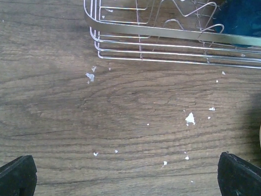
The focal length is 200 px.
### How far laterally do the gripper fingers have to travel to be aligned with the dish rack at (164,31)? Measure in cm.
It's 4.2 centimeters to the right.

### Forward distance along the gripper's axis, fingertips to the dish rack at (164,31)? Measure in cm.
About 15.8 centimeters, forward only.

